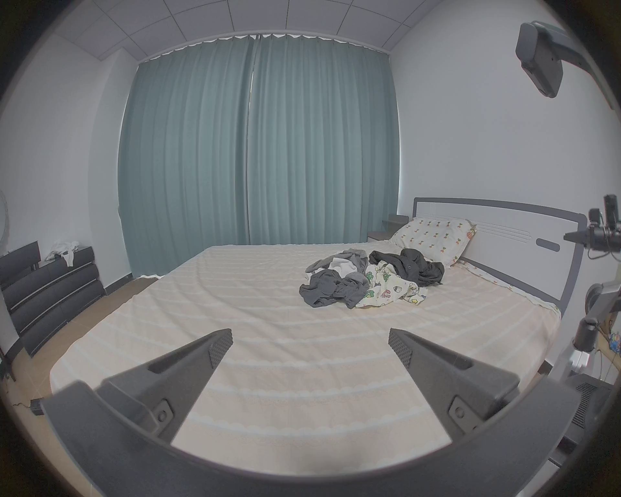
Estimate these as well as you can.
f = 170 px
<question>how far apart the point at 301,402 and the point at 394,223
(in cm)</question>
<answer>It's about 182.7 centimeters.</answer>
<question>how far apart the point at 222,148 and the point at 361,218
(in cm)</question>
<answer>It's about 161.5 centimeters.</answer>
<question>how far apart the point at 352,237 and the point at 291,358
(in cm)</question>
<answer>It's about 159.0 centimeters.</answer>
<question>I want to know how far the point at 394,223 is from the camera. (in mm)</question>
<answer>Roughly 1707 millimeters from the viewpoint.</answer>
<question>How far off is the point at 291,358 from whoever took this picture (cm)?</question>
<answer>The depth is 35.1 centimeters.</answer>
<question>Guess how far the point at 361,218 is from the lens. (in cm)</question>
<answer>Approximately 181.1 centimeters.</answer>
